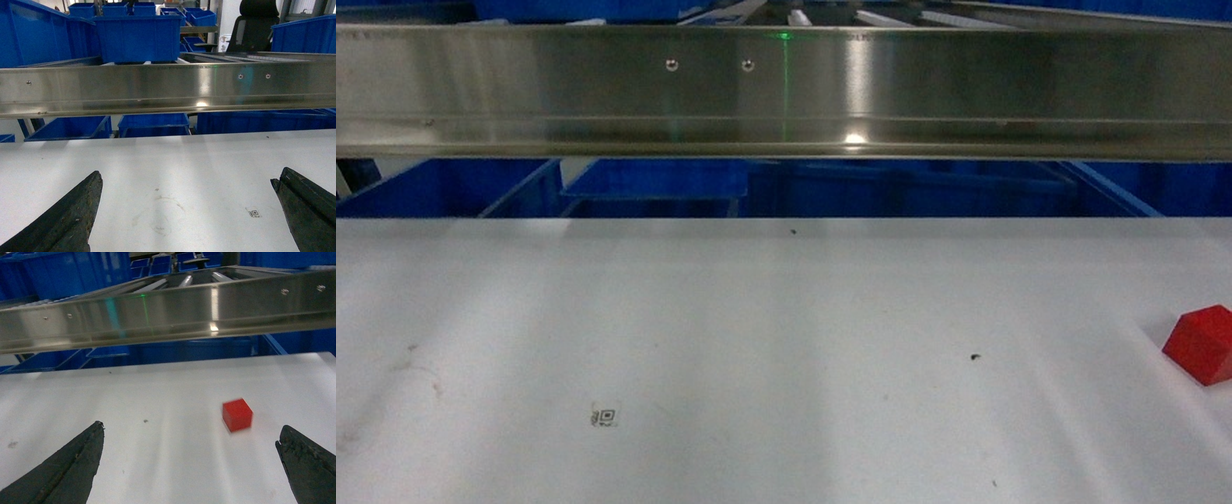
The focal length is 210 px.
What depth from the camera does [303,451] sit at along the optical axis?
8.3 centimetres

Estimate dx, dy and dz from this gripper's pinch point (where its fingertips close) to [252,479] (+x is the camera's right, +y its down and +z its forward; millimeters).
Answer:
(95, 105, 171)

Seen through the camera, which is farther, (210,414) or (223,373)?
(223,373)

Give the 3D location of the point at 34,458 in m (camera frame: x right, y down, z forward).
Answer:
(-0.229, 0.128, 0.349)

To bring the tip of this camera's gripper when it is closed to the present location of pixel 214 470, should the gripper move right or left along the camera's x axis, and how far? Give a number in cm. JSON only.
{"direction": "right", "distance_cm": 5.0}

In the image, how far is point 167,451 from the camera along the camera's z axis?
0.324 metres

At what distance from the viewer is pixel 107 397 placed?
17.54 inches

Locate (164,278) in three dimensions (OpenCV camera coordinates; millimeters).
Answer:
(-39, -548, 1109)

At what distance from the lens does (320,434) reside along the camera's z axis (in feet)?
1.017

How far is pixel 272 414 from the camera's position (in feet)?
1.148

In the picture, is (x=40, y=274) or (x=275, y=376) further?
(x=40, y=274)

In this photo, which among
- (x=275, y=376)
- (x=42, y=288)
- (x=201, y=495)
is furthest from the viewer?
(x=42, y=288)

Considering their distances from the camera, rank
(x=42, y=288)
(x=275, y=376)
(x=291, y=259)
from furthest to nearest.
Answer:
(x=42, y=288) → (x=291, y=259) → (x=275, y=376)

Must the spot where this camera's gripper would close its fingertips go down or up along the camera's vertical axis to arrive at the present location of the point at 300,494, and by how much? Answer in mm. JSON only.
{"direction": "down", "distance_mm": 23}

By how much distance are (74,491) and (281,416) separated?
34.5cm

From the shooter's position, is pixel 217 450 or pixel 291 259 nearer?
pixel 217 450

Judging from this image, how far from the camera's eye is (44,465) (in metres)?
0.070

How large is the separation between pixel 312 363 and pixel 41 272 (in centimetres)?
101.5

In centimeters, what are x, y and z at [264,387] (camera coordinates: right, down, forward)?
(18.0, 0.9, 40.5)

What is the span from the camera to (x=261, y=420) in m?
0.344

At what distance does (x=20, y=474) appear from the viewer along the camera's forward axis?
0.331 metres

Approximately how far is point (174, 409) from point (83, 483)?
31.2 centimetres

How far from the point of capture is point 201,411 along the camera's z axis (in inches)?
14.81

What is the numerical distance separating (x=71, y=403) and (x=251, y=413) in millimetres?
360

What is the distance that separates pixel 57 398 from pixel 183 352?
1.447ft

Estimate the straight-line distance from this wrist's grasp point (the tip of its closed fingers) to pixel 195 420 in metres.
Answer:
0.267

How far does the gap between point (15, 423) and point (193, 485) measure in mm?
382
